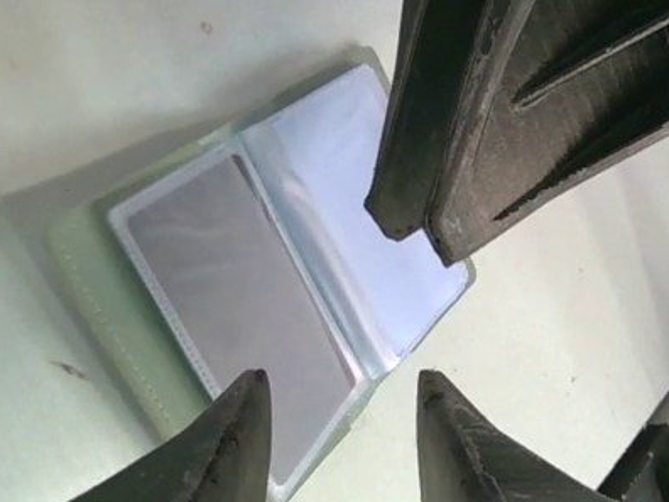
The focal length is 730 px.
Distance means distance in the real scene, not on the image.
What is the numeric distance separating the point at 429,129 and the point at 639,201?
296mm

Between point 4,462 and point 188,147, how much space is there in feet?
0.317

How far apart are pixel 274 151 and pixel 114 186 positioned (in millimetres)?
54

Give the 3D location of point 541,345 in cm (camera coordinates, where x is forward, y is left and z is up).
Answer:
(33.4, -9.7, -4.4)

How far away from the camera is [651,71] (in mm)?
172

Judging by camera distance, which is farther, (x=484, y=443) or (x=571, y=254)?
(x=571, y=254)

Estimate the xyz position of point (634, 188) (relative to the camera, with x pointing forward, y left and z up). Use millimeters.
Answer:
(432, -179, 37)

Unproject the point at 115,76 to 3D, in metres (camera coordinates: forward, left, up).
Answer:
(0.210, 0.062, 0.049)

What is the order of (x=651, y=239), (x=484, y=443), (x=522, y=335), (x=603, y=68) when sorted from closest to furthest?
1. (x=484, y=443)
2. (x=603, y=68)
3. (x=522, y=335)
4. (x=651, y=239)

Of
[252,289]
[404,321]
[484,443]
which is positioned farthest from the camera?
[404,321]

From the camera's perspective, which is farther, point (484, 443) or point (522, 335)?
point (522, 335)

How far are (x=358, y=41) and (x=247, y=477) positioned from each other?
0.690ft

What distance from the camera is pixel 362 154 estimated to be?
0.839 ft

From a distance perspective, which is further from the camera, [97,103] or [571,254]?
[571,254]

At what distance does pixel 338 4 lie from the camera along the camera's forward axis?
27.9cm

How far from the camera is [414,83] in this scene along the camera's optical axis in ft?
0.600

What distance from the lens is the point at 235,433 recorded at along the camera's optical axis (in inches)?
4.16

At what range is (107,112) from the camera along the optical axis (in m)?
0.206

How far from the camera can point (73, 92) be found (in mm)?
200

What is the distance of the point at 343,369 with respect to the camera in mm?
238

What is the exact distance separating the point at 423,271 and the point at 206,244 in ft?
0.308

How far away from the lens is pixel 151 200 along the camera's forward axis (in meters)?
0.196
